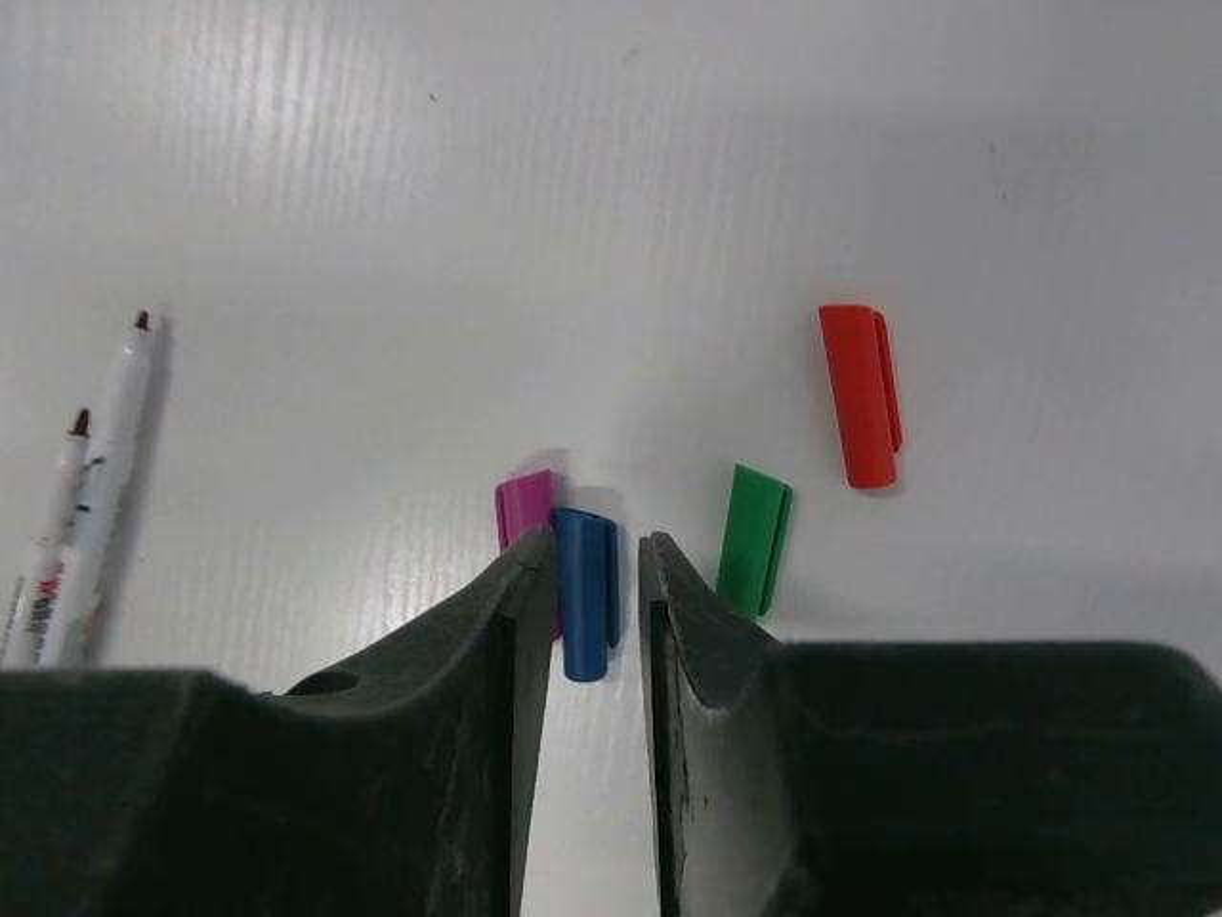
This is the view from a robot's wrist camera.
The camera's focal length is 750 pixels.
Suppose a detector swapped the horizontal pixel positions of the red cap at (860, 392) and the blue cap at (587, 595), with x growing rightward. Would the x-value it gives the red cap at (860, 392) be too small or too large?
too small
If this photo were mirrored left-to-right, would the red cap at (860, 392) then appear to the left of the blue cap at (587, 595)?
yes
